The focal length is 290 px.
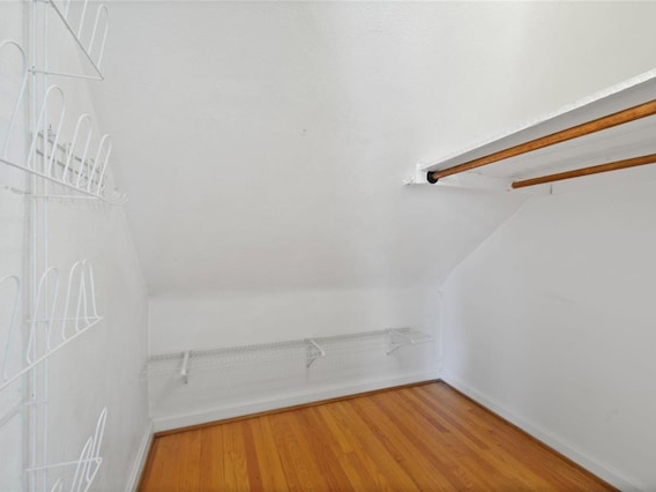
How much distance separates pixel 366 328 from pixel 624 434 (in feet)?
5.05

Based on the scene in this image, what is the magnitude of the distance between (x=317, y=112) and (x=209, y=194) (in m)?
0.63

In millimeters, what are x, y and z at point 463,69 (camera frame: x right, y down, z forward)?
(548, -717, 1217)

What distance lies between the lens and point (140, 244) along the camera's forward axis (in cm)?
154

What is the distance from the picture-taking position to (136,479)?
4.90ft

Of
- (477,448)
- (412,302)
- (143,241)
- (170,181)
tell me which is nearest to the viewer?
(170,181)

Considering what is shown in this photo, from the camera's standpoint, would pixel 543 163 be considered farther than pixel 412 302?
No

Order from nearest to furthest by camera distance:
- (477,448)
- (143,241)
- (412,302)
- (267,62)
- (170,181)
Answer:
(267,62) → (170,181) → (143,241) → (477,448) → (412,302)

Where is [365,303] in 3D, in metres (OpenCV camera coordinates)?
(0.31, 0.48, 2.48)

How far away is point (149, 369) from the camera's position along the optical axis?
1.91 m

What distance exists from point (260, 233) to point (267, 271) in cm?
39

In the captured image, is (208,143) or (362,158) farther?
(362,158)

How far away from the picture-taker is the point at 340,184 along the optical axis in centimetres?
152

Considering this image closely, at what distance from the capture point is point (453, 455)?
1800mm

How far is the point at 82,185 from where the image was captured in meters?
0.94

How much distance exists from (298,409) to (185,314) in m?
1.11

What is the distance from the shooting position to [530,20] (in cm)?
115

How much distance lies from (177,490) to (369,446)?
1095 mm

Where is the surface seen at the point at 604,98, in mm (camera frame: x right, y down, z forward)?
(805, -431, 890)

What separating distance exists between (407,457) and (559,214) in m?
1.73

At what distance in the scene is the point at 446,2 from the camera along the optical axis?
3.36 ft

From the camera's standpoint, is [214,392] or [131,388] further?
[214,392]

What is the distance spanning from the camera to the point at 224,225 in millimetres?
1567
